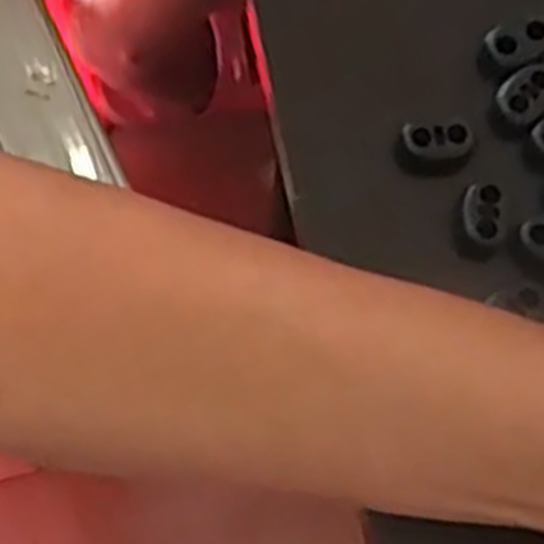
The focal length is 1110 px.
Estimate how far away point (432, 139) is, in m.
0.319
